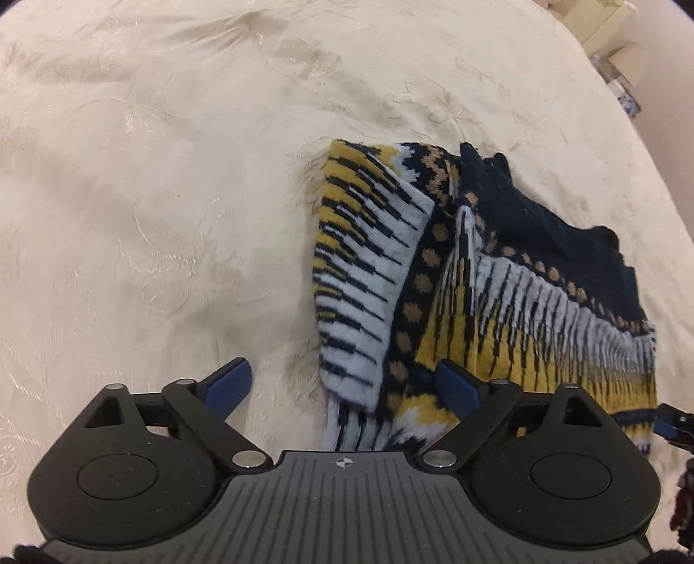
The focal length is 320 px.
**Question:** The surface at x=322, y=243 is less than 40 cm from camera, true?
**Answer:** Yes.

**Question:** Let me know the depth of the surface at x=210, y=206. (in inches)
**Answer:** Somewhere near 6.0 in.

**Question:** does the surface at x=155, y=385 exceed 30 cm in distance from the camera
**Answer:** No.

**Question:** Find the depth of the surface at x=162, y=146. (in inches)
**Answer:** 5.9 in.

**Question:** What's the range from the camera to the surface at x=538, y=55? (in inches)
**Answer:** That's 18.0 in.

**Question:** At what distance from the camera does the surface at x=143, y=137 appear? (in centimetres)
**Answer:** I'd say 14.5 cm.

